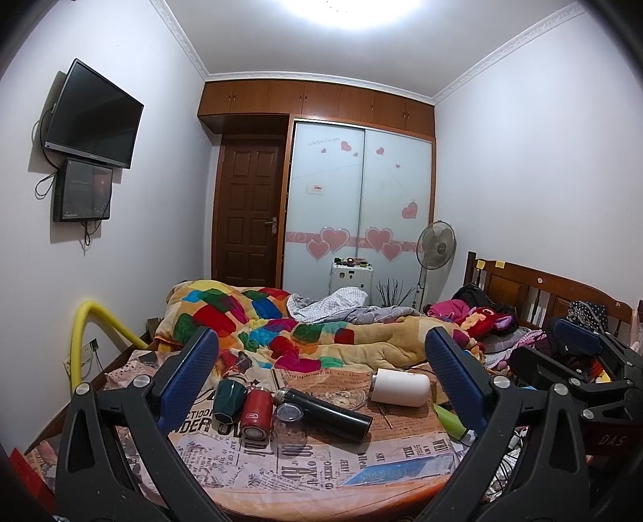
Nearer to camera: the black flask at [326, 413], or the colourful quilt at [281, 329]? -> The black flask
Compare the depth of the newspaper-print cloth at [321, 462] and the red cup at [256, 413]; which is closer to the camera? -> The newspaper-print cloth
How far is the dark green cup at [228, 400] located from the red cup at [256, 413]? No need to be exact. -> Around 7 centimetres
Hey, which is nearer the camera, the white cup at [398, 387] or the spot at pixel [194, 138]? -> The white cup at [398, 387]
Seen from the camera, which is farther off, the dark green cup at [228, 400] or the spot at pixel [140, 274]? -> The spot at pixel [140, 274]
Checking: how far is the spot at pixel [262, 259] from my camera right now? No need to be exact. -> Around 294 centimetres
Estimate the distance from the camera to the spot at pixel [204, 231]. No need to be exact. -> Around 280 centimetres
